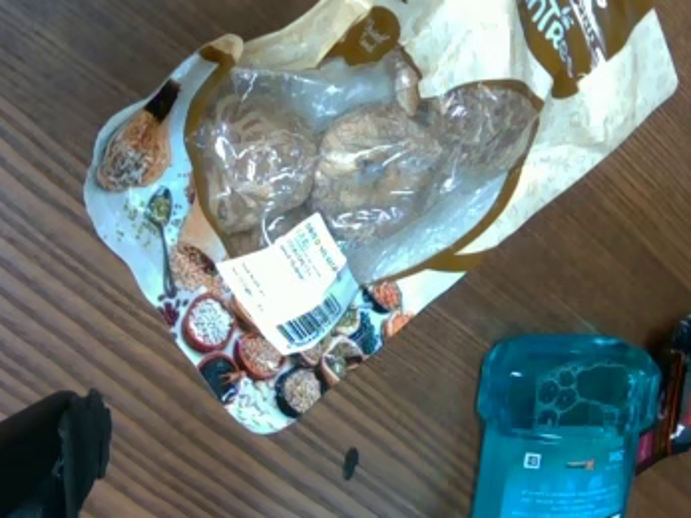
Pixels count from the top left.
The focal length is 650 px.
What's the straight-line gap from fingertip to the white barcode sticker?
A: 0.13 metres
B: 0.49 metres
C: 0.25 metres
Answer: A
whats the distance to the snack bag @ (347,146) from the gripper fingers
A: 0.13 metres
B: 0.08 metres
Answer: A
